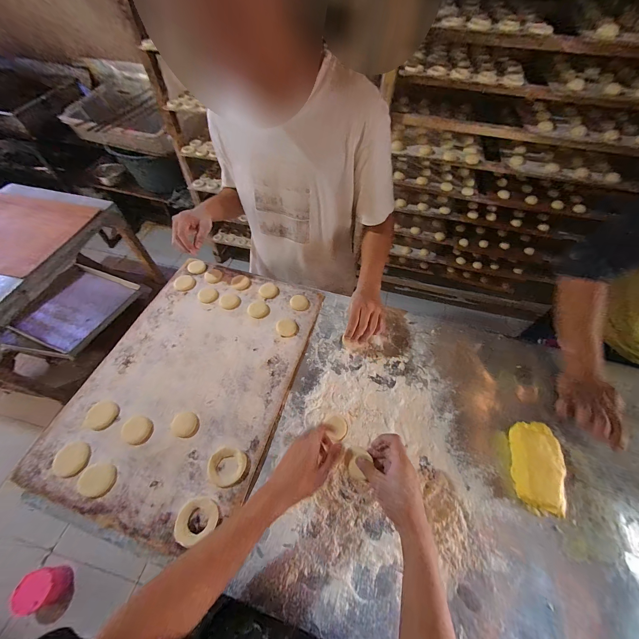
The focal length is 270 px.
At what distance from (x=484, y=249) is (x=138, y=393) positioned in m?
1.677

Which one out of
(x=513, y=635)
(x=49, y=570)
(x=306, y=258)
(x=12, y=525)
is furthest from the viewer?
(x=12, y=525)

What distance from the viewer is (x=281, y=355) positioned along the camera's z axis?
2.132 feet

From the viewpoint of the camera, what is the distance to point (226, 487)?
0.496 meters

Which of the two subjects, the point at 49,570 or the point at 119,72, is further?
the point at 119,72

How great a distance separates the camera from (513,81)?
89.3cm

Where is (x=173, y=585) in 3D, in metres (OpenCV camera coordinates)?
(-0.177, 0.322, 0.329)

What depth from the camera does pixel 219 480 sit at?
50.2 centimetres

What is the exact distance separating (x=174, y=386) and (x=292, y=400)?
25.8 centimetres

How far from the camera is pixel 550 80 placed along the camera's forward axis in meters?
0.953

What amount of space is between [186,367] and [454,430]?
0.602m

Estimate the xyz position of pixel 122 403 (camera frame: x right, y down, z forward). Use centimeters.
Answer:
(-41.3, 17.7, 57.2)

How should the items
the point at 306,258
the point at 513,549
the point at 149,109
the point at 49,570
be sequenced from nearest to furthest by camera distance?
1. the point at 513,549
2. the point at 306,258
3. the point at 49,570
4. the point at 149,109

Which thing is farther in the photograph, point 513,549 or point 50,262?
point 50,262

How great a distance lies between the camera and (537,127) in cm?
97.0

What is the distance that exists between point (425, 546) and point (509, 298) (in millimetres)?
1669

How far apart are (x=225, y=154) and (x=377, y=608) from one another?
95.5cm

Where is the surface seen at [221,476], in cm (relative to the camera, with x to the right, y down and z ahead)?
(-18.3, 29.1, 50.5)

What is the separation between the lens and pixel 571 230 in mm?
1219

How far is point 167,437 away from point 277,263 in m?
0.533

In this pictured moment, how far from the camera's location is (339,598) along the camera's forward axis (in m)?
0.421

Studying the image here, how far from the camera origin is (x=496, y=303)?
1.690 metres

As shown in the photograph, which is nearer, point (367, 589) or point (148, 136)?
point (367, 589)
